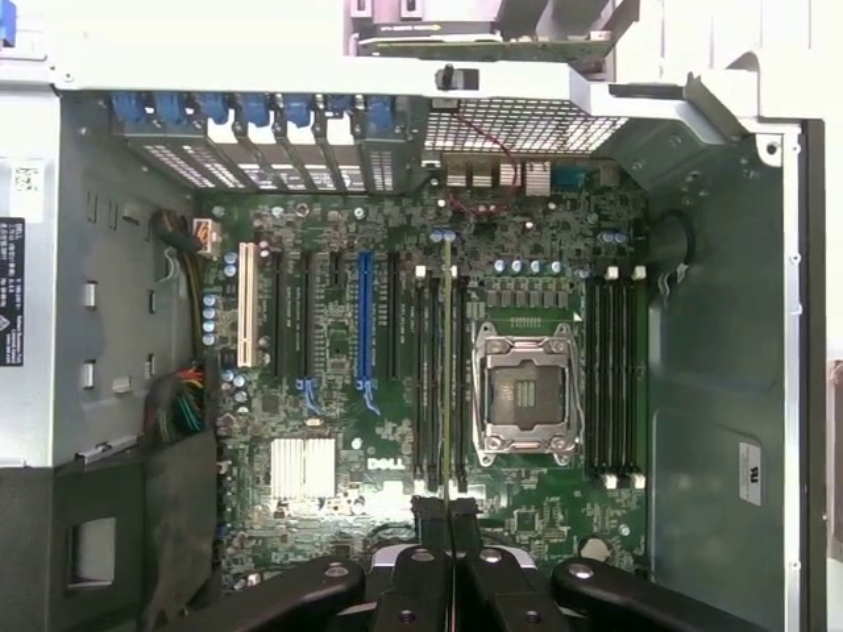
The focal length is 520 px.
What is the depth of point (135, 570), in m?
0.246
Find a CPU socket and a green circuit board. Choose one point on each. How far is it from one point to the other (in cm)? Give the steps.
CPU socket: pixel (524, 375), depth ≈ 37.3 cm
Green circuit board: pixel (522, 260), depth ≈ 37.7 cm
Gap across the image ≈ 8.4 cm
Depth gap = 37.7 - 37.3 = 0.4 cm
Distance = sqrt(gap across the image^2 + depth gap^2) = sqrt(8.4^2 + 0.4^2) = 8.4 cm
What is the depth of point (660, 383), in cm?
36.6
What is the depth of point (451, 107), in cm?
24.3
